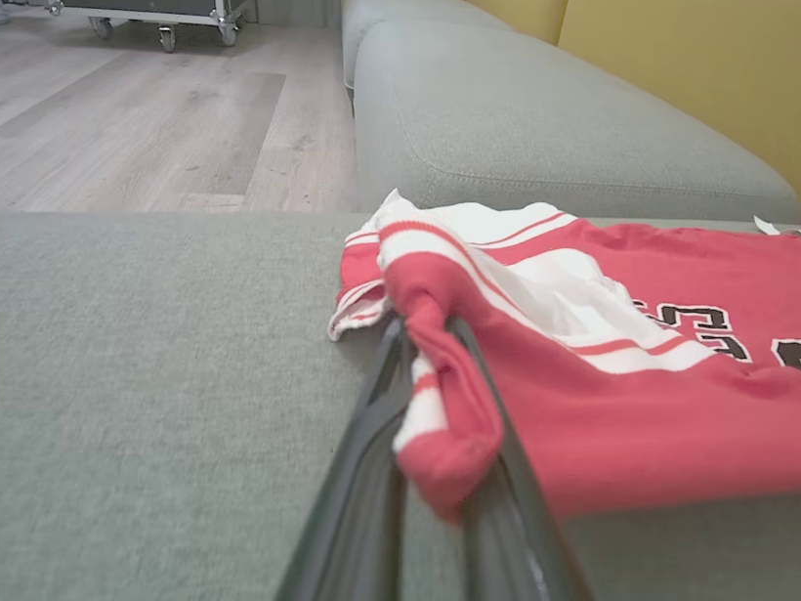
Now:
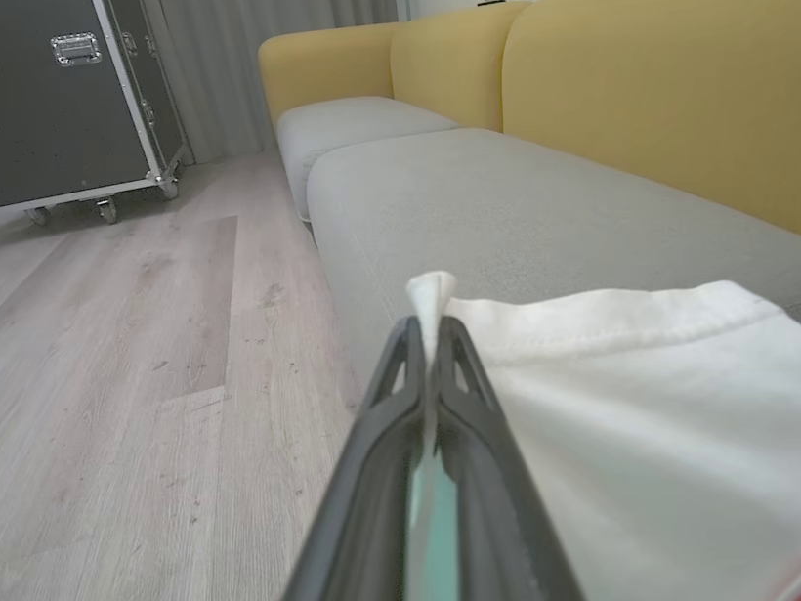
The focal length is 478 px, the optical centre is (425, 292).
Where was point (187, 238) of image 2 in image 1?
[235, 81]
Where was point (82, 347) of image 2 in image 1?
[126, 139]
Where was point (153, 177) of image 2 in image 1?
[217, 16]
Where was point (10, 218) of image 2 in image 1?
[75, 24]
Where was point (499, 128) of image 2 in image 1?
[554, 42]
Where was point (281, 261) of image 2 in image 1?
[318, 120]
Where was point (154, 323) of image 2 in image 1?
[193, 138]
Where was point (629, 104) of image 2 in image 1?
[670, 32]
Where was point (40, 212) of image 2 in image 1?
[104, 25]
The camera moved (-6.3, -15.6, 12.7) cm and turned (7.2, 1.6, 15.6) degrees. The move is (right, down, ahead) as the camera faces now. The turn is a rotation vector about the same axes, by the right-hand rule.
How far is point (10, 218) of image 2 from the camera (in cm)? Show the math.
Match in image 1: (75, 24)
Lens distortion: too large to triangulate
Estimated depth ≈ 233.7 cm
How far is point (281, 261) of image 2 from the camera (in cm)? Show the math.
Match in image 1: (318, 120)
Lens distortion: small
Without the rotation = (318, 120) rotated by (-7.2, -1.6, -15.6) degrees = (274, 219)
Parallax in y = 219 - 261 = -42 px
Pixels from centre = 219 - 292 = -73 px
Depth = (focal length * move down - pixels from centre * move ahead) / parallax = (478 * (-15.6) - (-73) * 12.7) / (-42) = (-7456.8 - (-927.1)) / (-42) = -6529.7 / (-42) = 155.5 cm
